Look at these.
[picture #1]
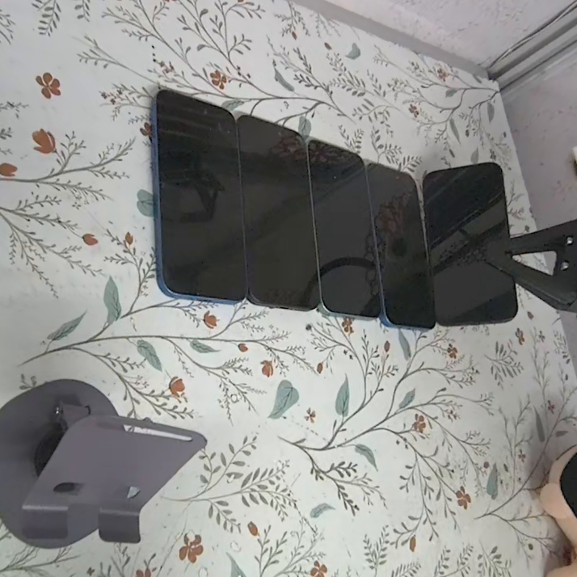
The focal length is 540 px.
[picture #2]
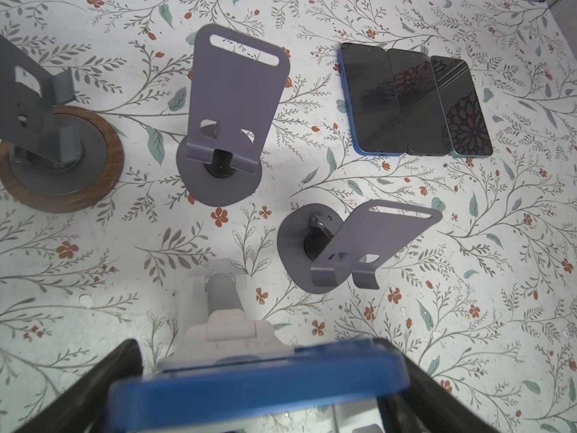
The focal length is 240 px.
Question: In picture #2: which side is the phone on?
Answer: right

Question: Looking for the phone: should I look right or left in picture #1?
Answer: left

